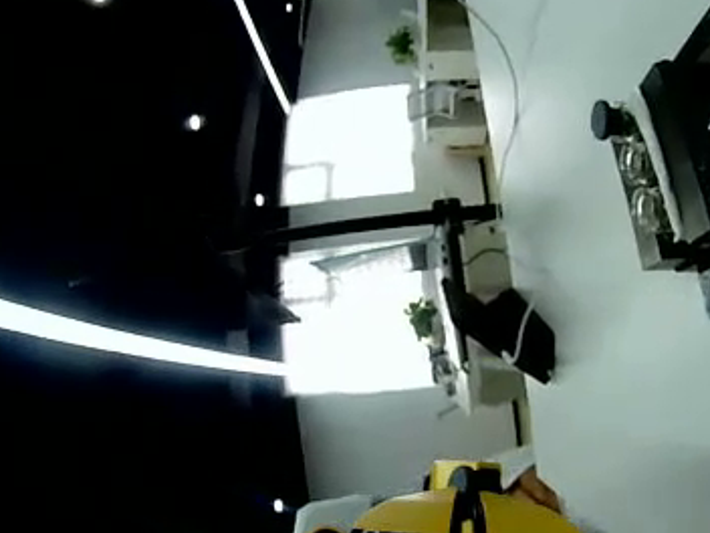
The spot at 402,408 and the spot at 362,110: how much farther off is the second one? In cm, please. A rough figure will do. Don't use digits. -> sixty-seven centimetres
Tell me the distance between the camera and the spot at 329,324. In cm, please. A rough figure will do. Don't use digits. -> four hundred forty-seven centimetres
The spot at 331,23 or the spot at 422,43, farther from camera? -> the spot at 331,23
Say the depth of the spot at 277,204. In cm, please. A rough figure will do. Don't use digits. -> four hundred eighty-three centimetres
